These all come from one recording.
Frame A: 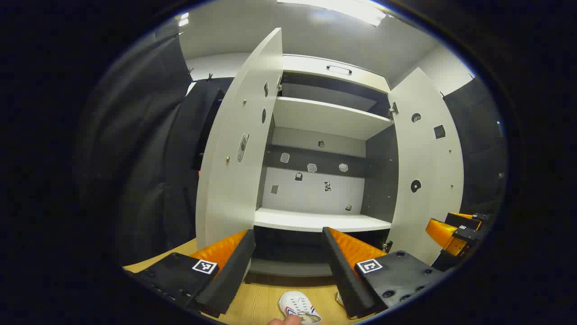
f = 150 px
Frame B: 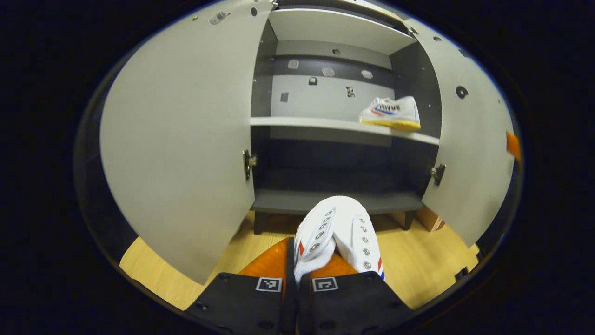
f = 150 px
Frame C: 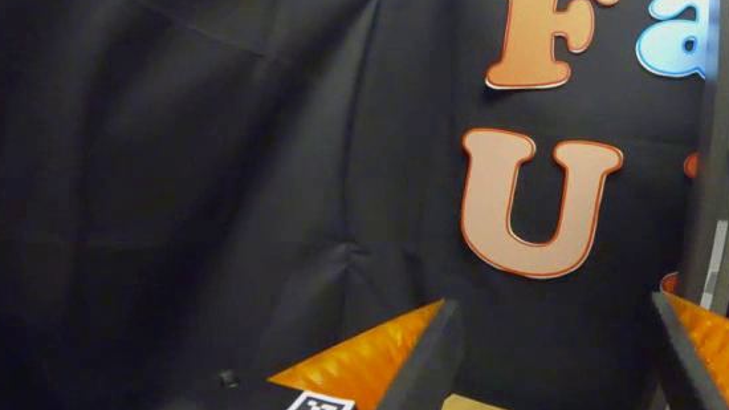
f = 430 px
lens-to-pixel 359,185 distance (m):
0.910
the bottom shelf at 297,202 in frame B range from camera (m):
0.301
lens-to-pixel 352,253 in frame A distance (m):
0.085
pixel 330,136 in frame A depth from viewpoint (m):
0.627
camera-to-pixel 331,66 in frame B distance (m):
0.317
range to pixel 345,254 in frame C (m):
0.929
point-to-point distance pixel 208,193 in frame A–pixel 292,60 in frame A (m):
0.592
